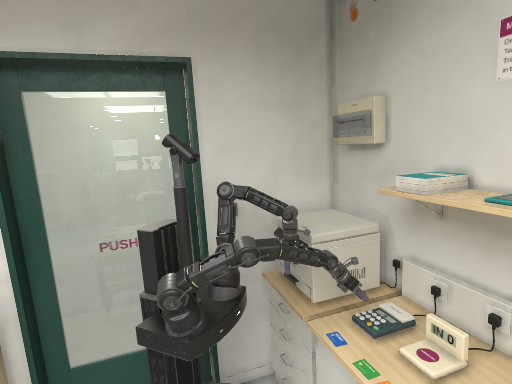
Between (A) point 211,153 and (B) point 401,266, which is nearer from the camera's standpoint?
(B) point 401,266

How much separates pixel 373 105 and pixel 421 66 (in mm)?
267

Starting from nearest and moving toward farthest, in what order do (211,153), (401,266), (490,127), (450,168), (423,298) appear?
(490,127) → (450,168) → (423,298) → (401,266) → (211,153)

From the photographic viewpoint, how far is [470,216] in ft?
3.911

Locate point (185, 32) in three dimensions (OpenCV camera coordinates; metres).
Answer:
(-0.385, -0.871, 1.641)

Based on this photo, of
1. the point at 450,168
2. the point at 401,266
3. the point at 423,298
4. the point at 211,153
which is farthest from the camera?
the point at 211,153

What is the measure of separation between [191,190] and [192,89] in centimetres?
59.0

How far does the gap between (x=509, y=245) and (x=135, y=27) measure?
1913mm

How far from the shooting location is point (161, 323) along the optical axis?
3.945 feet

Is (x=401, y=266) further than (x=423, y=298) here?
Yes

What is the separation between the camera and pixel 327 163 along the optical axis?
2.039 meters

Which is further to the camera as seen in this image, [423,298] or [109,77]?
[109,77]

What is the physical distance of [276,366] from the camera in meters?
1.963

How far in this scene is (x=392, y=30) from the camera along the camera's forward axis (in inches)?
57.29

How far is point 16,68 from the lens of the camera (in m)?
1.490

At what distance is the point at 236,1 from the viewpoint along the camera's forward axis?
5.604 feet

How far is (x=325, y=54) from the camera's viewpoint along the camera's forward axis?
193.2 cm

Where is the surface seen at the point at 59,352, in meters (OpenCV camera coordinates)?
(-1.125, 0.919, 1.721)

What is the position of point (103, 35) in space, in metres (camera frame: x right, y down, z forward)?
(-0.769, -0.790, 1.516)

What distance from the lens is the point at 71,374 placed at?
175.7 centimetres

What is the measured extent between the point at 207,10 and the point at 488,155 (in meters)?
1.526

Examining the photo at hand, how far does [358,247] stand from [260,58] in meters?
1.218

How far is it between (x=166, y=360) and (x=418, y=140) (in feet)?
4.944
